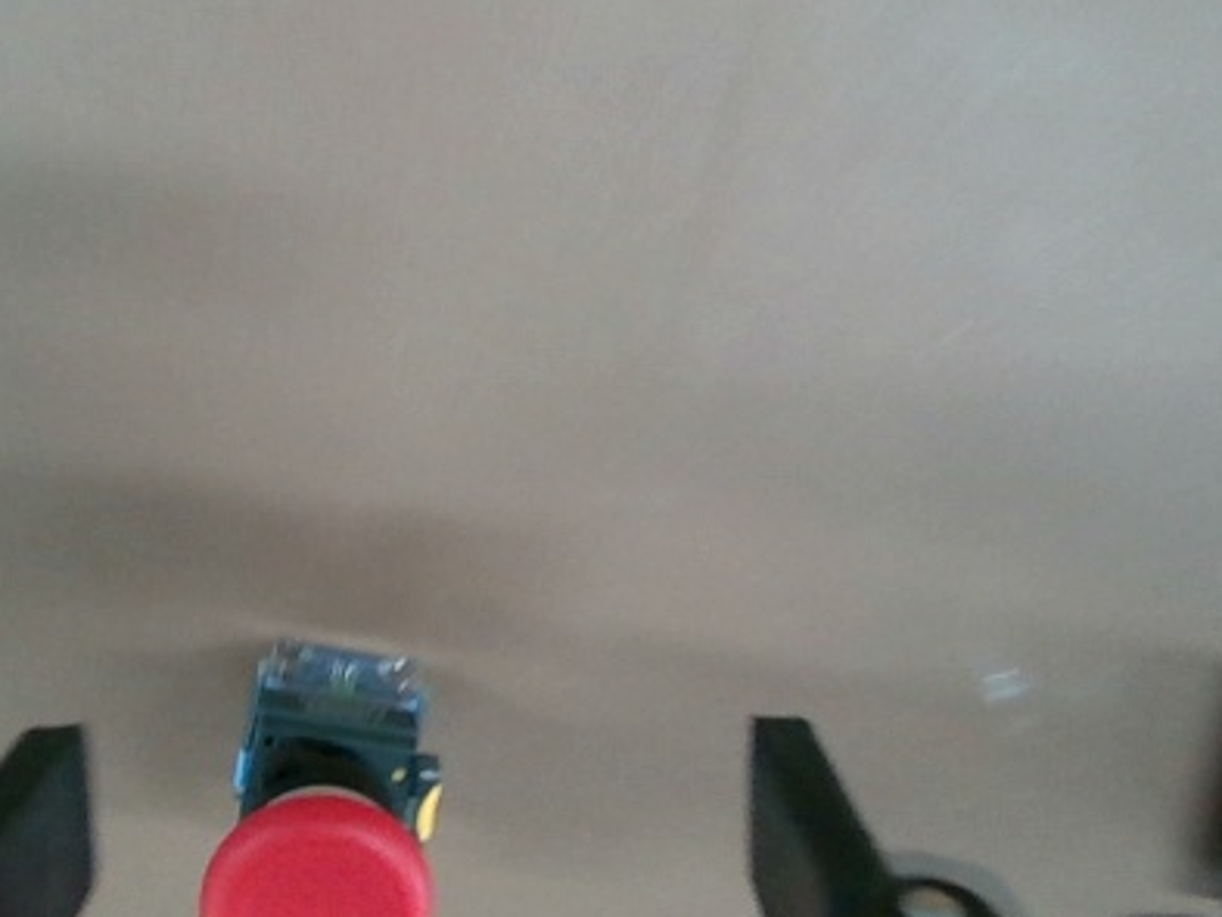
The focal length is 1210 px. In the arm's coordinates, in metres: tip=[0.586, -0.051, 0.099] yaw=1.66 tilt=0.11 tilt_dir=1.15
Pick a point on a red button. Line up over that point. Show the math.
Red button: pixel (315, 893)
Spot straight below the gripper: (410, 516)
Error right in the image ≈ -0.020 m
Error up in the image ≈ -0.044 m
Image right, in the arm's axes = (cos(yaw), sin(yaw)) = (cos(1.66), sin(1.66)) = (-0.089, 0.996)
Image up, in the arm's axes = (-sin(yaw), cos(yaw)) = (-0.996, -0.089)
Move = error right × image right + error up × image up = -0.020 × (-0.089, 0.996) + (-0.044) × (-0.996, -0.089) = (0.046, -0.016) m
Target = tip + move = (0.586, -0.051) + (0.046, -0.016) = (0.632, -0.067) m
Distance to move = √(0.046² + (-0.016)²) = 0.049 m
Lined up before moving (within 0.02 m)? 0.049 ≥ 0.02, so no
